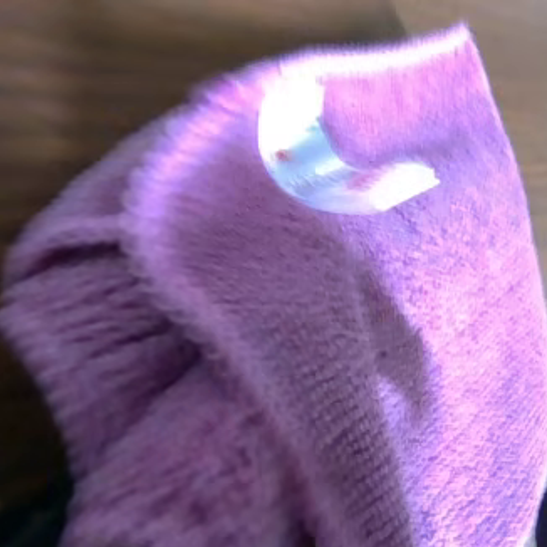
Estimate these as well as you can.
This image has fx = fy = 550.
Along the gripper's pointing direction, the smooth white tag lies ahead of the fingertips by 25 millimetres.
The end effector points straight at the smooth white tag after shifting 4 millimetres right and 48 millimetres up.
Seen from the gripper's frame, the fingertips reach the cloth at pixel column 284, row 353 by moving 4 millimetres left, 34 millimetres up and 7 millimetres back.
